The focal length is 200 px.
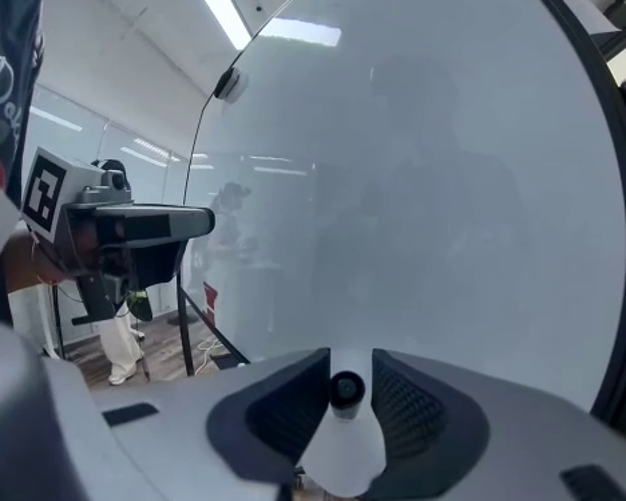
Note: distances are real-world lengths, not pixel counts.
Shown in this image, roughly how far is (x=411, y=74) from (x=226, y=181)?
417 millimetres

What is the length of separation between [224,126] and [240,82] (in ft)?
0.453

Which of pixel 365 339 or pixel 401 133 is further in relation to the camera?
pixel 365 339

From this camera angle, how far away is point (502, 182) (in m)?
0.088

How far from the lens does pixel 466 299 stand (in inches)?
4.14

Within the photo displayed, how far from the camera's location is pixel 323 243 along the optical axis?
0.673 feet

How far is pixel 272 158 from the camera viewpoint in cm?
29.3

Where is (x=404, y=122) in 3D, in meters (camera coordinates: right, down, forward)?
(0.072, -0.107, 0.138)

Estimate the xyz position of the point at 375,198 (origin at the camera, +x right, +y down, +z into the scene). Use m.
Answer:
(0.051, -0.044, 0.160)

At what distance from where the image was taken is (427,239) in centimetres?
12.7

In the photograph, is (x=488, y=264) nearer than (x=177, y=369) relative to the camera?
Yes

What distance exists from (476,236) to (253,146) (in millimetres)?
373

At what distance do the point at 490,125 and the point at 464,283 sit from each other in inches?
4.35

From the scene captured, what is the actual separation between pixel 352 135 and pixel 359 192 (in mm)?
61

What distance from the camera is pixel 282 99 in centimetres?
28.6

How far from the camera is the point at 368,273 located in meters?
0.164

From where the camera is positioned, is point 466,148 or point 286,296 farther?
point 286,296

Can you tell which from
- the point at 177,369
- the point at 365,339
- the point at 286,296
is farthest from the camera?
the point at 177,369

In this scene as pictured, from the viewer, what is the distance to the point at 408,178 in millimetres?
137

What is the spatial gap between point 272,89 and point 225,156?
213mm

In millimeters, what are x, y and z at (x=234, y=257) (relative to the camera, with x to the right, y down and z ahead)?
(-148, 14, 378)

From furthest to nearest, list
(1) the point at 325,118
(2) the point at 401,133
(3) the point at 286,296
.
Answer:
1. (3) the point at 286,296
2. (1) the point at 325,118
3. (2) the point at 401,133

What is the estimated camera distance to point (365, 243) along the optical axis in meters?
0.167
